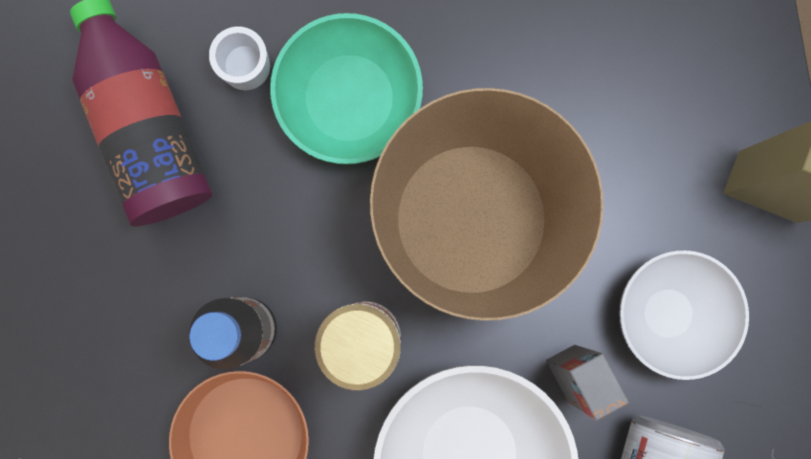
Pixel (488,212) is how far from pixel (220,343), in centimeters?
23

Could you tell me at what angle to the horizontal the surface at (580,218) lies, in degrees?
85

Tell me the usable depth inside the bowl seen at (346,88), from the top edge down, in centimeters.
3

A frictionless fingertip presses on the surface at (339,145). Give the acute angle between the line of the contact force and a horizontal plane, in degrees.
48

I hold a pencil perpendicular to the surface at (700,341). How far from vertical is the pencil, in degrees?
44

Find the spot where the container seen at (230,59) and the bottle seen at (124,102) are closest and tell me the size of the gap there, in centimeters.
4

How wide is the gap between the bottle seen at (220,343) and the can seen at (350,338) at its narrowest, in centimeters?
4

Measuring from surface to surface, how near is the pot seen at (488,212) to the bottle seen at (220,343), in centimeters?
10

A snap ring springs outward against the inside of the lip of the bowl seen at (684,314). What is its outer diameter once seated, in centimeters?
9

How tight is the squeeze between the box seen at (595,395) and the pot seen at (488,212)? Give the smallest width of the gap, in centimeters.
5

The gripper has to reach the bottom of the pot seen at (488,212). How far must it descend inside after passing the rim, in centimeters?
13

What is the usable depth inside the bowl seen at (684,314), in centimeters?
4

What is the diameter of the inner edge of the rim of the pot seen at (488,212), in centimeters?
14

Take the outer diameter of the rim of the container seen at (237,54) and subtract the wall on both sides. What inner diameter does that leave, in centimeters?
3

